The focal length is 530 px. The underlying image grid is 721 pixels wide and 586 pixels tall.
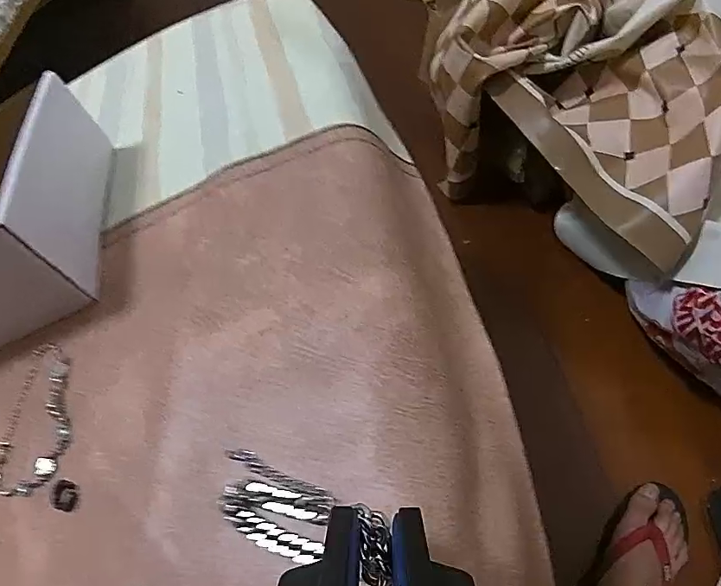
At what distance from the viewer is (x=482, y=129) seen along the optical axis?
63.7cm

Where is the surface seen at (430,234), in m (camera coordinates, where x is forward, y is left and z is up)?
(0.245, -0.032, 0.027)

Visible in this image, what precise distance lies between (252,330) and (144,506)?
0.08 meters

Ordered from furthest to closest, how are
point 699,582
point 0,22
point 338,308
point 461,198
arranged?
point 0,22
point 461,198
point 699,582
point 338,308

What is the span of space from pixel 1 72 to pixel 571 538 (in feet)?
7.81

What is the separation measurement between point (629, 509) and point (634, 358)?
7.57 inches

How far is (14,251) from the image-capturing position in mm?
193

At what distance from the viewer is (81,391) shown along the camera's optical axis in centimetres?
21.4

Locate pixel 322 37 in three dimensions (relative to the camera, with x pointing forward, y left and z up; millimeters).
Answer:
(299, 24, 157)

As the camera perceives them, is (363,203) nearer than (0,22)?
Yes

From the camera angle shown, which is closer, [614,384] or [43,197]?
[43,197]

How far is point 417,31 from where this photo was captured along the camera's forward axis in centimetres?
104.4

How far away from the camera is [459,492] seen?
0.16 meters

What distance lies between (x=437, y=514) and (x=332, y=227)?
0.12 m

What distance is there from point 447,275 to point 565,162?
0.36 m

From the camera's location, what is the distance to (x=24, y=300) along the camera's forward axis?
22.0 centimetres

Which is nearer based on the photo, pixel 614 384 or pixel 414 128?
pixel 614 384

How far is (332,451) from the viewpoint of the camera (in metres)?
0.17

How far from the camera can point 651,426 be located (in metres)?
0.54

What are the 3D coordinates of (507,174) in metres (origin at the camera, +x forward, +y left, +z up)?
(0.694, -0.195, 0.166)

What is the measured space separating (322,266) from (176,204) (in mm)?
94

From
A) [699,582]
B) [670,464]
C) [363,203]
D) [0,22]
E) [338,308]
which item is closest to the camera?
[338,308]

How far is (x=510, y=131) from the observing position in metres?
0.62
